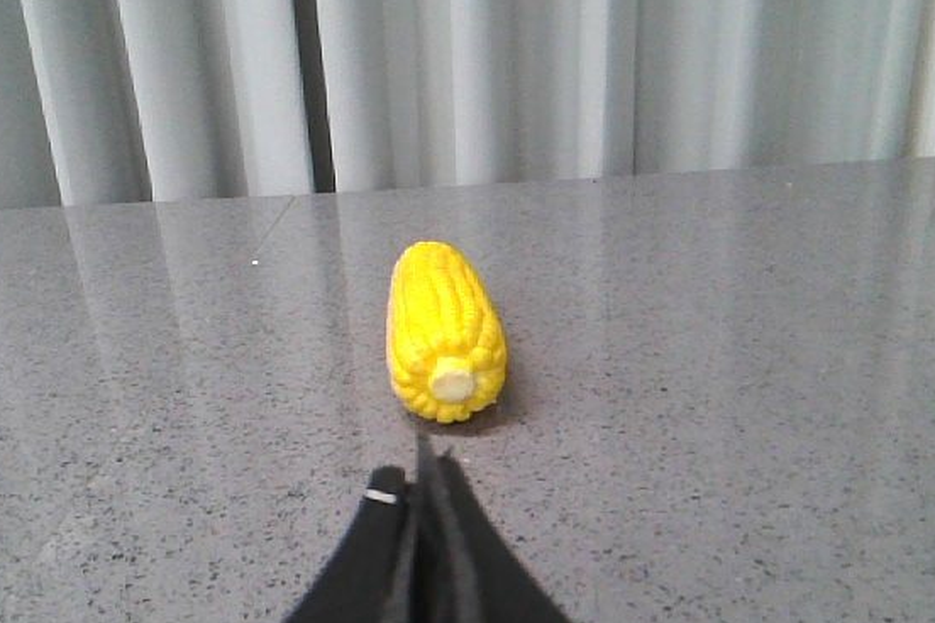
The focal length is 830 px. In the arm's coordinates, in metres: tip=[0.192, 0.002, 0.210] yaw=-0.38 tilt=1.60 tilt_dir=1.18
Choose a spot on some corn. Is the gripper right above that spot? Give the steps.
Corn: at (446, 334)
Going straight down, the gripper lands: below the image
Error right in the image ≈ 0.006 m
Error up in the image ≈ 0.214 m
Image right, in the arm's axes = (cos(yaw), sin(yaw)) = (cos(-0.38), sin(-0.38)) = (0.929, -0.371)
Image up, in the arm's axes = (-sin(yaw), cos(yaw)) = (0.371, 0.929)
Move = error right × image right + error up × image up = 0.006 × (0.929, -0.371) + 0.214 × (0.371, 0.929) = (0.085, 0.197) m
Goal = tip + move = (0.192, 0.002) + (0.085, 0.197) = (0.277, 0.199) m
Distance to move = √(0.085² + 0.197²) = 0.215 m
Lined up (within 0.02 m)? 0.215 ≥ 0.02, so no
